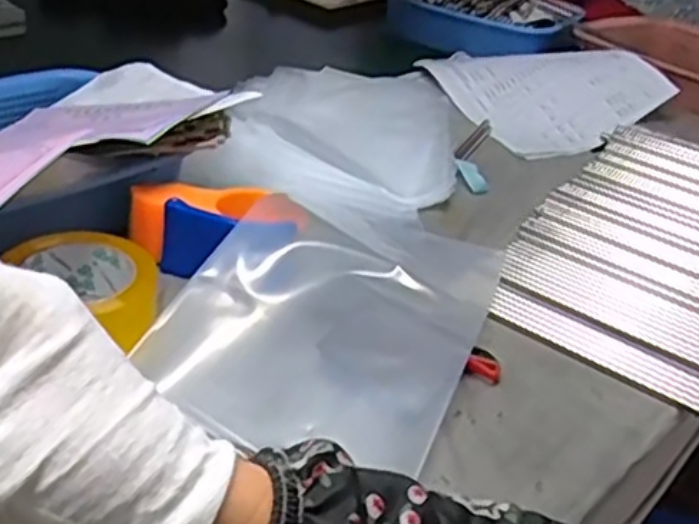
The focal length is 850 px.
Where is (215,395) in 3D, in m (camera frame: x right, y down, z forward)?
(-0.086, 0.085, 0.545)

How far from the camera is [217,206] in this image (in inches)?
25.88

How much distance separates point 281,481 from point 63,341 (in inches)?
3.06

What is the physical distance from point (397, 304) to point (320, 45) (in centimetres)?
77.5

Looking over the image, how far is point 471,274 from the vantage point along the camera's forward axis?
27.90 inches

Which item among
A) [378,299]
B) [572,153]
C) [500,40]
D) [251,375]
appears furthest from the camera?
[500,40]

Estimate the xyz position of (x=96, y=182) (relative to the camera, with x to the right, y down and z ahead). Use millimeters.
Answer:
(-190, -60, 634)

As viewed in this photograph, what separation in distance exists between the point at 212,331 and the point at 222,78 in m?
0.771

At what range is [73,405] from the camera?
0.223 m

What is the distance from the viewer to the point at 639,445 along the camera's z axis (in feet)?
1.830

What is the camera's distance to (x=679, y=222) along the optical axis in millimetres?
803

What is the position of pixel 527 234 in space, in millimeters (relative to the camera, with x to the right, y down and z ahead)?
(163, -26, 774)

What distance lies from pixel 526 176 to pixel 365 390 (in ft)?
1.440

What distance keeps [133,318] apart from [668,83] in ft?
2.241

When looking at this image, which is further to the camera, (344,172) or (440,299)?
(344,172)

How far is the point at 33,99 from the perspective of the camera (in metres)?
0.791

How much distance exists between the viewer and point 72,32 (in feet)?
3.957

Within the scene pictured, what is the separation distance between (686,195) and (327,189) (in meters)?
0.352

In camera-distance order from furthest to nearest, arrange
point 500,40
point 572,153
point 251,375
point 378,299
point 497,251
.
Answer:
point 500,40 → point 572,153 → point 497,251 → point 378,299 → point 251,375

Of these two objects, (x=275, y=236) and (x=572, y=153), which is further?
(x=572, y=153)

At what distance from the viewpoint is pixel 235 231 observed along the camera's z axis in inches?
24.93

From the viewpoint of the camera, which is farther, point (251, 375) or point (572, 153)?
point (572, 153)

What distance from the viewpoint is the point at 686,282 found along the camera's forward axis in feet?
2.393
